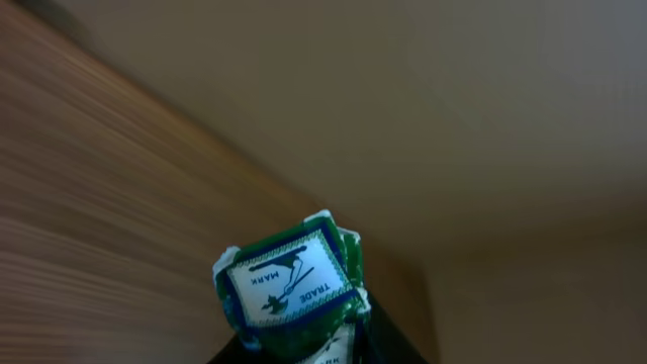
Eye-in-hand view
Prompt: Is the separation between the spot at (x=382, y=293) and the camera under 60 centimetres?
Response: Yep

